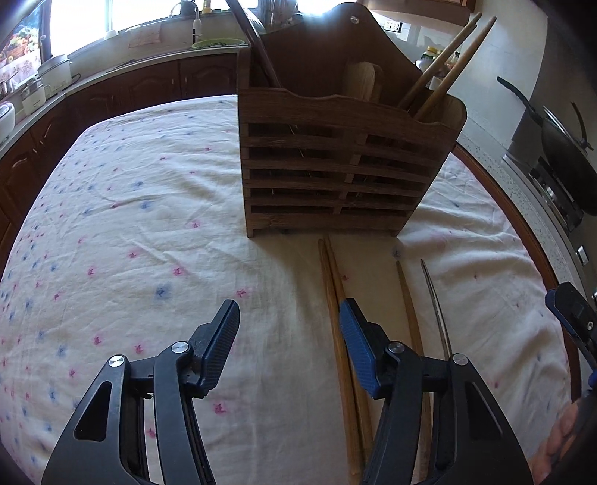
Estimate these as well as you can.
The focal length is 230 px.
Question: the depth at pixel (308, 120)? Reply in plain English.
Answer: It's 11.1 centimetres away.

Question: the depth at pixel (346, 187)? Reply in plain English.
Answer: It's 15.2 centimetres away.

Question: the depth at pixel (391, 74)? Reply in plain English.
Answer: It's 13.1 centimetres away.

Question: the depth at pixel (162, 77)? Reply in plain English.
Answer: It's 79.3 centimetres away.

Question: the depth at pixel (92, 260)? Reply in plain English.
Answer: It's 15.0 centimetres away.

